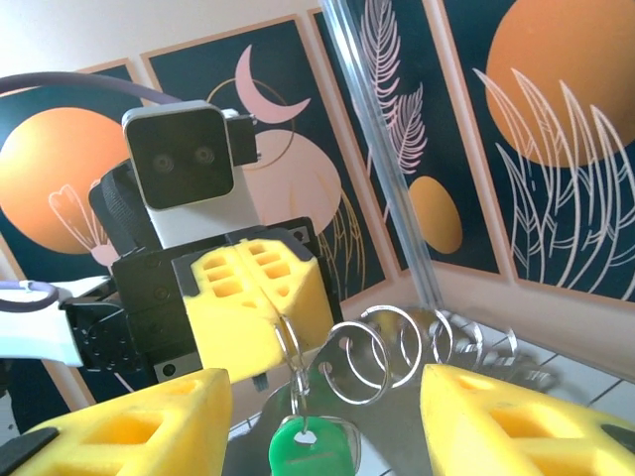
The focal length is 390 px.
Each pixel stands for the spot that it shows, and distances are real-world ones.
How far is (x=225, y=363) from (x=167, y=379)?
0.249 feet

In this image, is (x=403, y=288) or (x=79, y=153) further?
(x=403, y=288)

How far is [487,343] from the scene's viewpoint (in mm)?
736

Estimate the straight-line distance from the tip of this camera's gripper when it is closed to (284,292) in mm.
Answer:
47

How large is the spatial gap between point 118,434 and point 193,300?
0.206 ft

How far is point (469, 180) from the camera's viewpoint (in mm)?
704

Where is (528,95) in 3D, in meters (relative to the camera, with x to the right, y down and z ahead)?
(0.289, -0.200, 0.532)

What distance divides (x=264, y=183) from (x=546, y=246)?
1.745 feet

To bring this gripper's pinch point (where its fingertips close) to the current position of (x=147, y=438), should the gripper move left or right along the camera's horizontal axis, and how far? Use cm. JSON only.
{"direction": "left", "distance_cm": 3.4}

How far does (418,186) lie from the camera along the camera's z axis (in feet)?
2.80

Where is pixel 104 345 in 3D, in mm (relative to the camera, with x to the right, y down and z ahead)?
(-148, 72, 271)

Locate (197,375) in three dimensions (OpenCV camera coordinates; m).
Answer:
(-0.026, 0.029, 0.084)

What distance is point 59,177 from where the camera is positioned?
2.276ft

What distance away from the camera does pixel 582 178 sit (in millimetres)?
509

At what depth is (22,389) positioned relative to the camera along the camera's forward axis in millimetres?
705

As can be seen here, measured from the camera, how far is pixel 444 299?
95.4 cm

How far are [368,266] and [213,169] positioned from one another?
2.509ft

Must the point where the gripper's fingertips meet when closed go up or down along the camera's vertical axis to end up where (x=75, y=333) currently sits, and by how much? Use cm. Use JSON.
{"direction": "down", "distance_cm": 3.2}

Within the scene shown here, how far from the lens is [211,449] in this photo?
0.260 feet

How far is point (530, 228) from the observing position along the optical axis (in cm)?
62.3

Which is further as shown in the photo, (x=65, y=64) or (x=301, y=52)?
(x=301, y=52)

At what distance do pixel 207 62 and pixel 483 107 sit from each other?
517 mm

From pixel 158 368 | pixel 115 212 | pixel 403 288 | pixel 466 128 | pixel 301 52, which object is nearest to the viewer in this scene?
pixel 158 368

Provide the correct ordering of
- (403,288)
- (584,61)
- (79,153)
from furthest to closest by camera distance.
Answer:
(403,288) > (79,153) > (584,61)

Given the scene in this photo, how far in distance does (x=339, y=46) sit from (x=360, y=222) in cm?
38.5

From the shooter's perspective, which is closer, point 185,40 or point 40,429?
point 40,429

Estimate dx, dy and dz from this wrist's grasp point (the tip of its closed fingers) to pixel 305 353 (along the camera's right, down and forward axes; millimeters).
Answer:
(-6, 0, 30)
